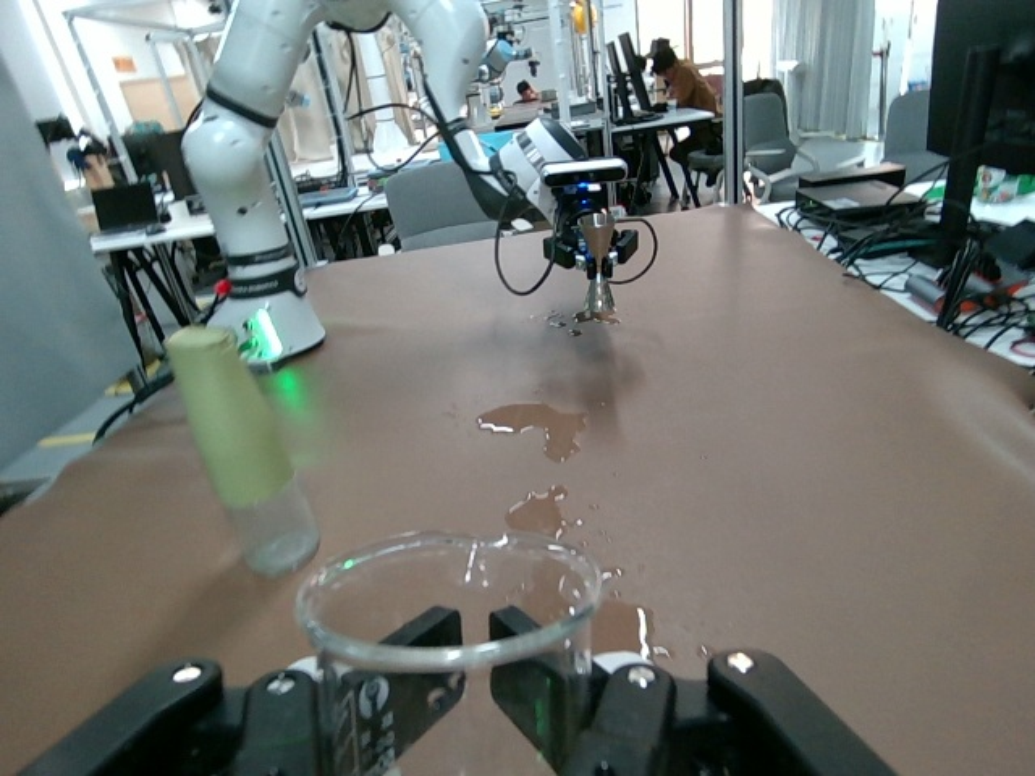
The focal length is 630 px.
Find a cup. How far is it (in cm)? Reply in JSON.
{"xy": [411, 629], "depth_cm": 13.7}
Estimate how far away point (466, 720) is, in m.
0.102
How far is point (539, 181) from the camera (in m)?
0.924
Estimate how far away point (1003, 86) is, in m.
0.959
